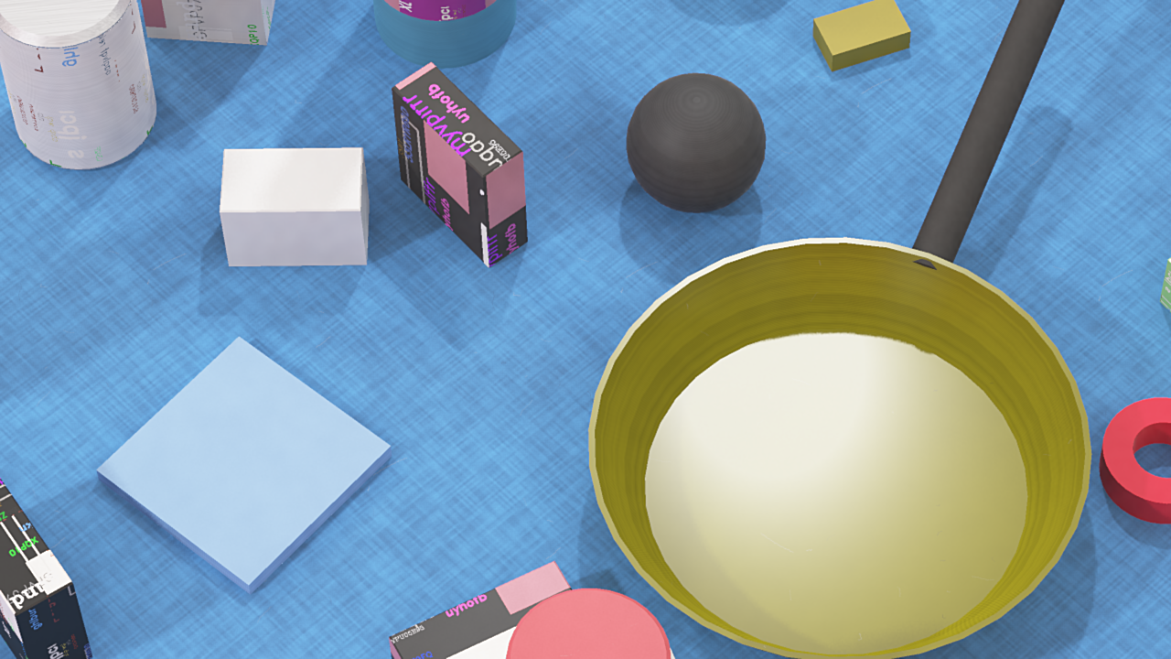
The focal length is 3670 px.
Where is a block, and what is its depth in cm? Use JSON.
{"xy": [861, 33], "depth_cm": 193.0}
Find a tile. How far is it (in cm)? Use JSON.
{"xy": [244, 464], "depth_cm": 179.3}
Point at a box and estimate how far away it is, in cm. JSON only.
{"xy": [460, 164], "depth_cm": 181.7}
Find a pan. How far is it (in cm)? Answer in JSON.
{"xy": [849, 428], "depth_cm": 180.4}
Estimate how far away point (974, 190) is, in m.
1.829
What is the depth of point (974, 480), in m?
1.786
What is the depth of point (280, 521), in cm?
177.5
